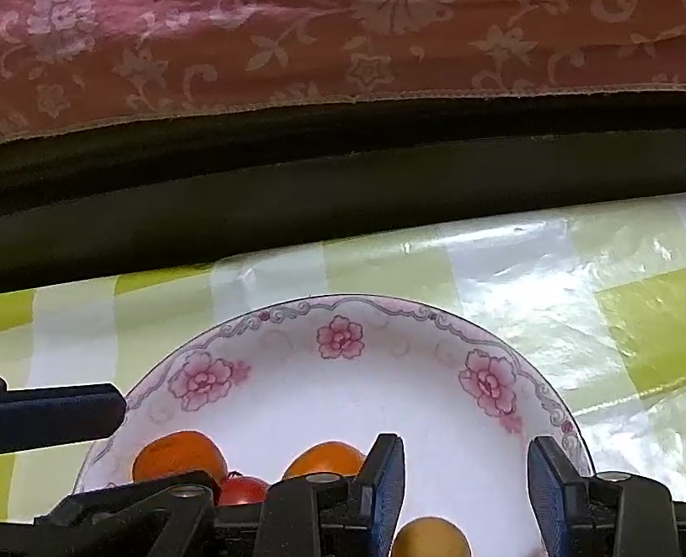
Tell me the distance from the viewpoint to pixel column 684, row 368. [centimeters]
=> 21.2 cm
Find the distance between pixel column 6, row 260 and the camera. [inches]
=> 12.9 in
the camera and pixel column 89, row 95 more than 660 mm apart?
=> Nope
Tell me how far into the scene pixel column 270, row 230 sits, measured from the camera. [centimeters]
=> 30.3 cm
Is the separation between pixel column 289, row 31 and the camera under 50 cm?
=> Yep
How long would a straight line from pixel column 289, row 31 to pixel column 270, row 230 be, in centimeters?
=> 9.7 cm
